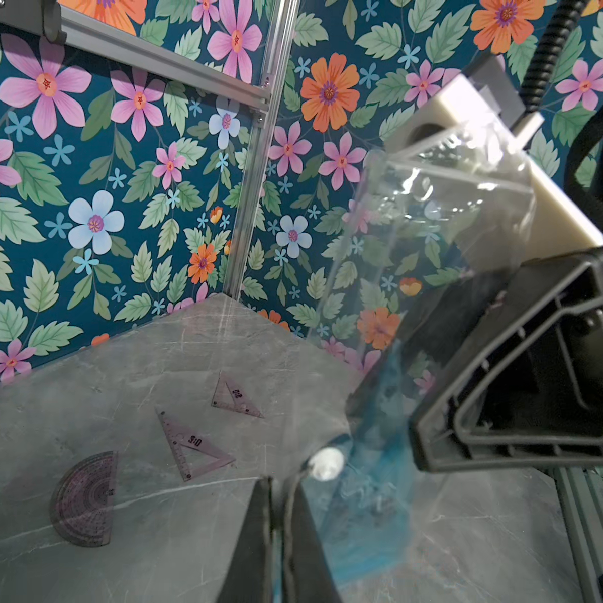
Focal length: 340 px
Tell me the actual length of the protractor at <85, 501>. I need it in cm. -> The maximum extent of the protractor at <85, 501> is roughly 8.6 cm.
